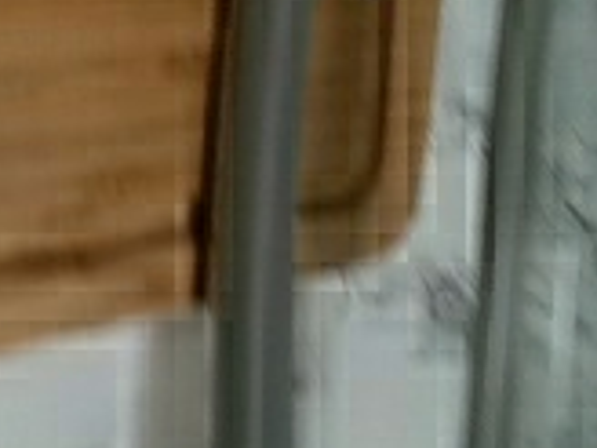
- is the point at column 129, row 118 nearer to camera compared to the point at column 482, row 224
- Yes
- distance from the point at column 504, row 402 to the point at column 482, row 224? Roughly is fine.
- Roughly 54 mm
- The point at column 500, row 435 closer than the point at column 238, row 129?
- No
- Which of the two, the point at column 34, row 369 or the point at column 544, row 34, is further from the camera?
- The point at column 544, row 34
